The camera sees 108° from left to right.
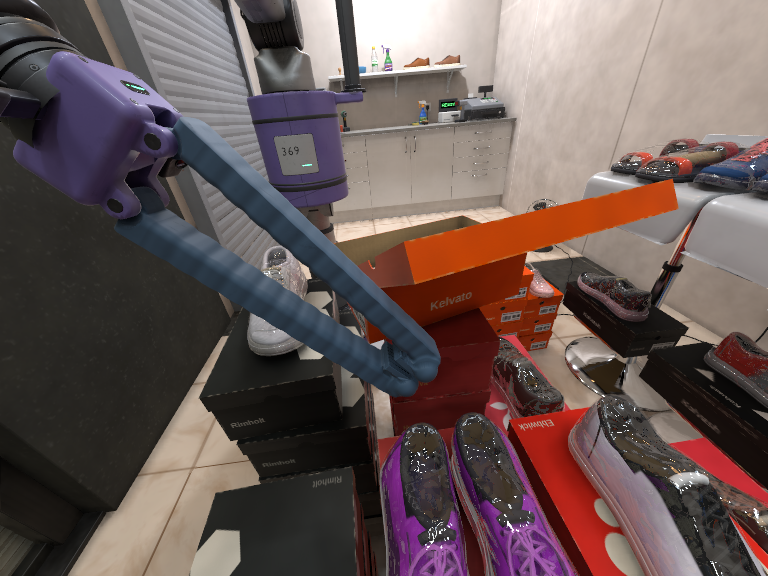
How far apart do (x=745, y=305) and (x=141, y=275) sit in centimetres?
253.4

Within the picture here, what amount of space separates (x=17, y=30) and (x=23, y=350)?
96.0cm

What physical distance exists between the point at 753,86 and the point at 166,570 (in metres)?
2.628

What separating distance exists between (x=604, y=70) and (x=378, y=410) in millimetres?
2417

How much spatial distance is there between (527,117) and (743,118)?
1.683 meters

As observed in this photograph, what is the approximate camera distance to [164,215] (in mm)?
210

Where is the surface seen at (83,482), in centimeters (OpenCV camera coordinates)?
(-87.1, 56.4, 81.0)

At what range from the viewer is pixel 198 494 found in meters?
0.919

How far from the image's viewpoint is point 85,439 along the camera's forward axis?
2.718 feet

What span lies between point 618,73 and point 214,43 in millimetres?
2618

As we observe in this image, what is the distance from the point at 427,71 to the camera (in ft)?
9.405

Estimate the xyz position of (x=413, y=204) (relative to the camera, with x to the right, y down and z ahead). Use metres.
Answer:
(0.340, -0.961, 3.217)

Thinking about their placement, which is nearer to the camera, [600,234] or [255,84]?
[600,234]

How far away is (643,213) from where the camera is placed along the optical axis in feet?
1.019

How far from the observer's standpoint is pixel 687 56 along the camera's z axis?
4.334 feet

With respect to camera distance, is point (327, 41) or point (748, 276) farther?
point (327, 41)

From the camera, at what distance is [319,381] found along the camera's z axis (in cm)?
47.1

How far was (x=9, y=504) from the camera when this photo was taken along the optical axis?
712mm

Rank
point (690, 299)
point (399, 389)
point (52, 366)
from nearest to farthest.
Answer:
1. point (399, 389)
2. point (52, 366)
3. point (690, 299)

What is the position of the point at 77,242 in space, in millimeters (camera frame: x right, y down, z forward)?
(-955, -142, 871)

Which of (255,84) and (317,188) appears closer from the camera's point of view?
(317,188)

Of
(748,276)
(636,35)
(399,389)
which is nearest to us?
(399,389)

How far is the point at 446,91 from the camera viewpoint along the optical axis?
10.235 ft
